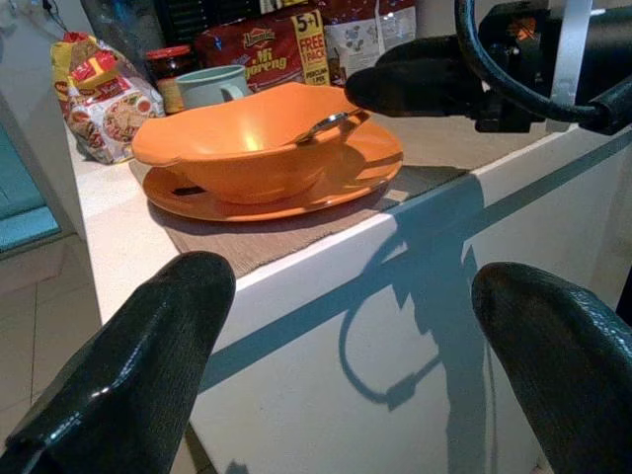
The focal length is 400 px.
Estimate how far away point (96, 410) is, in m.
0.055
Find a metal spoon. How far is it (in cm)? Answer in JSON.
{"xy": [334, 118], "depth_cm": 23.6}
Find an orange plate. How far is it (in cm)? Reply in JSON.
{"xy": [369, 162], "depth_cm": 33.6}
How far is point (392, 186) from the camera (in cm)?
30.9
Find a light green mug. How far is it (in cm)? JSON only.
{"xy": [220, 84], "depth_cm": 43.0}
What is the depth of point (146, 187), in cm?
33.7
